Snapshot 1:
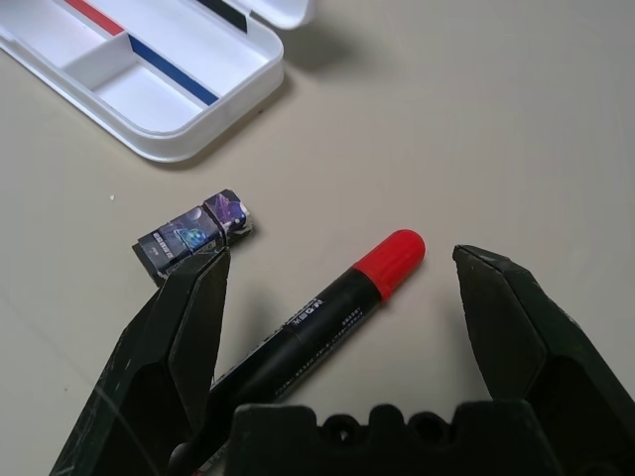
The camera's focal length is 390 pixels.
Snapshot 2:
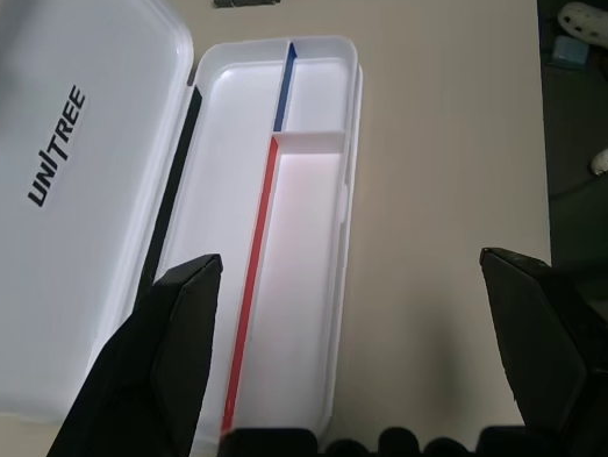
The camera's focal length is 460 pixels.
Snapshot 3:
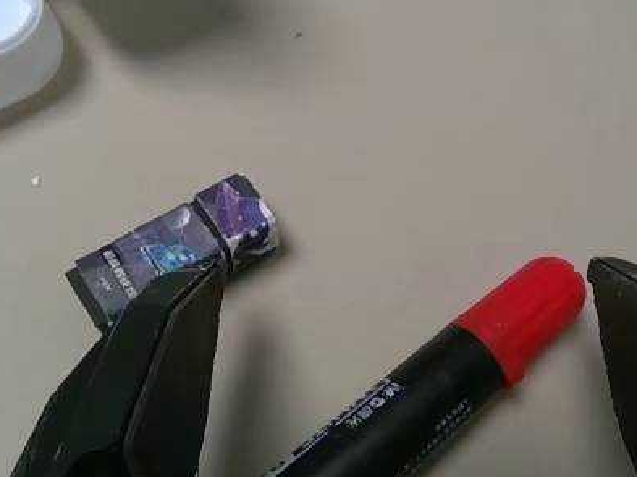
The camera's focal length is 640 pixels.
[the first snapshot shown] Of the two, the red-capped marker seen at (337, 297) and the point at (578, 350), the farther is the red-capped marker seen at (337, 297).
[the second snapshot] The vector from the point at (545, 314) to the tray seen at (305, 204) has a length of 139 mm.
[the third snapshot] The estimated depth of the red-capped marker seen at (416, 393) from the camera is 125 mm.
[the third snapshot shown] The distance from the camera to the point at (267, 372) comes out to 139 mm.
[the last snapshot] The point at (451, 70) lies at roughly 176 mm from the camera.
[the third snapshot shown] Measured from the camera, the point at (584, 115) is 170 mm away.
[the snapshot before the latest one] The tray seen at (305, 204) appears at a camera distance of 214 mm.
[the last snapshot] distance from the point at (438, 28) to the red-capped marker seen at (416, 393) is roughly 109 mm
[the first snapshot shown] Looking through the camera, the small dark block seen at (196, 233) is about 145 mm away.
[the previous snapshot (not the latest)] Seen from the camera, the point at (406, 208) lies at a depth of 206 mm.
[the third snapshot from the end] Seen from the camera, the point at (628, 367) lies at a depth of 153 mm.
